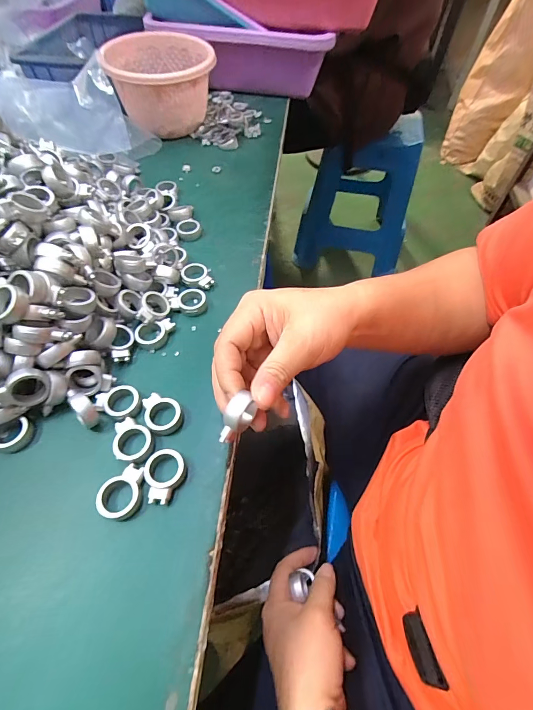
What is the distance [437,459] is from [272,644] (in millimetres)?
195

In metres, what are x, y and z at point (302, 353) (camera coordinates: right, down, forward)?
(0.023, -0.001, 0.223)

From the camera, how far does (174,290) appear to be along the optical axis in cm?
33.0

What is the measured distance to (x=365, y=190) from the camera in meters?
1.420

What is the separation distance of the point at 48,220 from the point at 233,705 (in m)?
0.468

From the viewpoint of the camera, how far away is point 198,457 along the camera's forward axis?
0.247 meters

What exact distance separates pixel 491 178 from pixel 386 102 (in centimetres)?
78.1

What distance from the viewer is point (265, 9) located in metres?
0.511

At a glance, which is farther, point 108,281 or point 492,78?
point 492,78

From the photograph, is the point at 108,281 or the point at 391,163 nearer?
the point at 108,281

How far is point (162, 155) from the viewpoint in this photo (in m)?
0.483

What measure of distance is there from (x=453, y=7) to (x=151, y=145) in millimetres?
1497

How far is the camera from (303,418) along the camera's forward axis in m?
0.413

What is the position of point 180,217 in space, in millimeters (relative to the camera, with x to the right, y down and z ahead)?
(-97, -155, 391)

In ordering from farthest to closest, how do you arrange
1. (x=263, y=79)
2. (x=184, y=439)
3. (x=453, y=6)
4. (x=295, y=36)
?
(x=453, y=6)
(x=263, y=79)
(x=295, y=36)
(x=184, y=439)

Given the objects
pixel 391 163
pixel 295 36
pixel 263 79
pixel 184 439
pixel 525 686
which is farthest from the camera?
pixel 391 163

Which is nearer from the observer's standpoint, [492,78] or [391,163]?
[391,163]

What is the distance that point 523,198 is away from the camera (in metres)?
1.283

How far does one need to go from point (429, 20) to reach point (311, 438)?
91.5cm

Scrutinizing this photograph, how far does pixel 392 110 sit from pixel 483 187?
2.513 ft

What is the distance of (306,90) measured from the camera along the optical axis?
1.865 ft

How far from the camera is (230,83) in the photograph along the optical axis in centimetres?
58.5

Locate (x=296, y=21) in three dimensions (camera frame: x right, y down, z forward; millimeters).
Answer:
(46, -510, 530)
